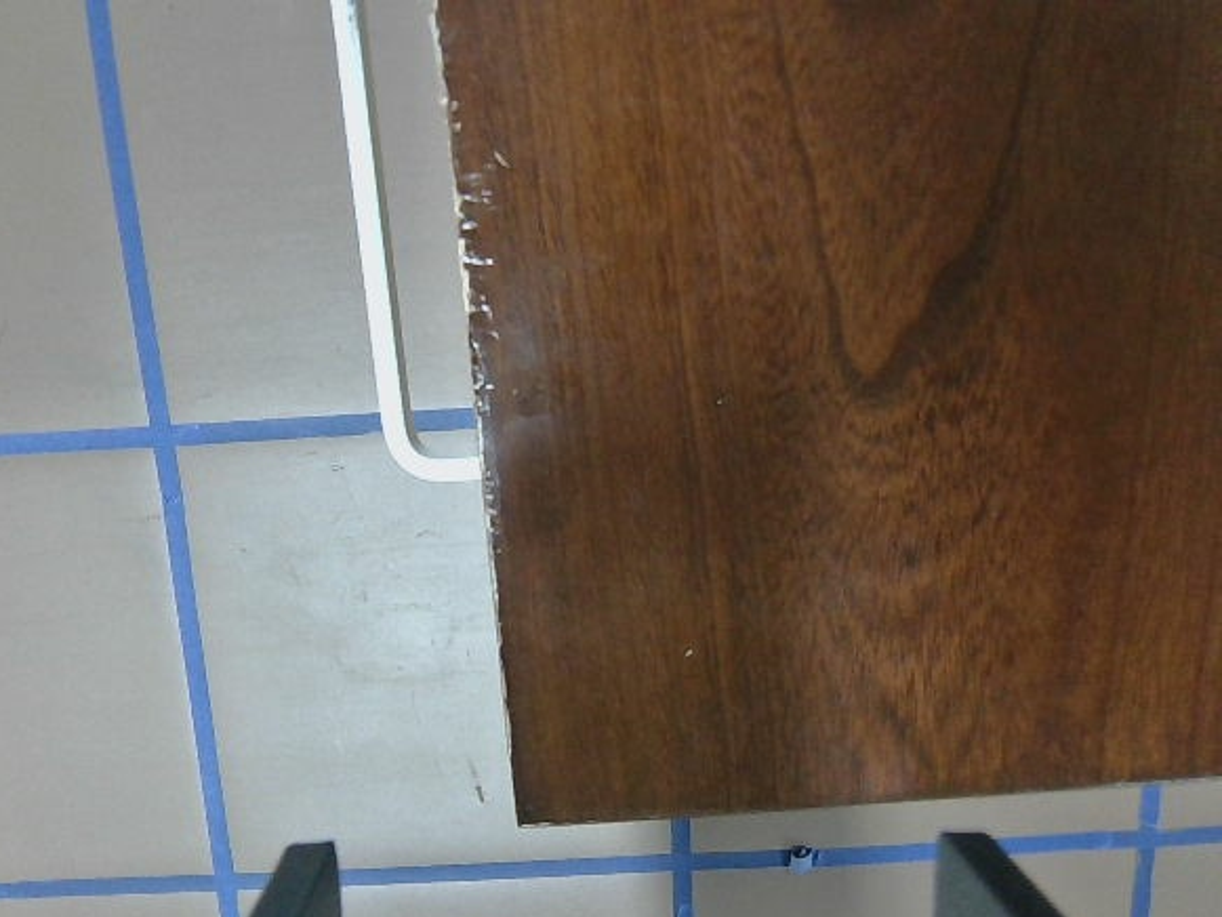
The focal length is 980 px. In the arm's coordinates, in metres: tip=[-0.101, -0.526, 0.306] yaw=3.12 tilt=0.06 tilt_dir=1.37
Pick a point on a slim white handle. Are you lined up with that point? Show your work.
Slim white handle: pixel (354, 85)
Spot straight below the gripper: (607, 652)
Error right in the image: about -0.070 m
Error up in the image: about 0.160 m
Image right, in the arm's axes = (cos(yaw), sin(yaw)) = (cos(3.12), sin(3.12)) = (-1.000, 0.022)
Image up, in the arm's axes = (-sin(yaw), cos(yaw)) = (-0.022, -1.000)
Move = error right * image right + error up * image up = -0.070 * (-1.000, 0.022) + 0.160 * (-0.022, -1.000) = (0.066, -0.162) m
Target = tip + move = (-0.101, -0.526) + (0.066, -0.162) = (-0.035, -0.688) m
Length of the move = sqrt(0.066^2 + (-0.162)^2) = 0.175 m
Lined up (within 0.02 m)? 0.175 >= 0.02, so no
